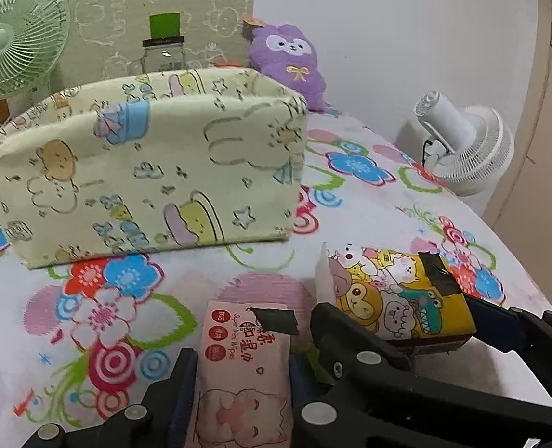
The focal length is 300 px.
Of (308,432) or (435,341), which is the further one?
(435,341)

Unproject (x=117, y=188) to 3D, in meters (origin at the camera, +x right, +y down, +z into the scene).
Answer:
(-0.083, -0.022, 0.142)

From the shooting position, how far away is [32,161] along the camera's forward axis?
0.367 feet

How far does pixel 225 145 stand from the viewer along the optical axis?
0.484 feet

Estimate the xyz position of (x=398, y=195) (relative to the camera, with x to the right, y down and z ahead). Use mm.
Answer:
(123, -33, 283)

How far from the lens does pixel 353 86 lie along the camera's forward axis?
679 millimetres

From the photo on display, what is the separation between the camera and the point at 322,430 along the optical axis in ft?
0.161

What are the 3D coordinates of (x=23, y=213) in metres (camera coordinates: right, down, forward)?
(-0.140, -0.014, 0.123)

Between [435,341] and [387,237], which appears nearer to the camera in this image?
[435,341]

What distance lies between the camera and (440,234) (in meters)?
0.238

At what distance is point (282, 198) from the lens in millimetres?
177

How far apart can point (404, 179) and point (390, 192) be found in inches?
2.18

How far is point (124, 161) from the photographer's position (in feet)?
0.443

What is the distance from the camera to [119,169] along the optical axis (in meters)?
0.136

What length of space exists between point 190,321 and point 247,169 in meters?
0.086

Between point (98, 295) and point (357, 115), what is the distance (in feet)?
2.439

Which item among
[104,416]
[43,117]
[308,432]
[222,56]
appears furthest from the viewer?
[222,56]

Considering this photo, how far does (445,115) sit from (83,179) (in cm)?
72.5

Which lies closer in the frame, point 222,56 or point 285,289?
point 285,289

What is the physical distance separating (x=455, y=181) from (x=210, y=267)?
68.4cm

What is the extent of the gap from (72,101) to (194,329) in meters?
0.243

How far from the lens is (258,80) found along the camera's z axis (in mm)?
221

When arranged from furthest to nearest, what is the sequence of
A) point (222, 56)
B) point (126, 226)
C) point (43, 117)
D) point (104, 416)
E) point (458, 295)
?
point (222, 56) > point (43, 117) > point (126, 226) > point (458, 295) > point (104, 416)
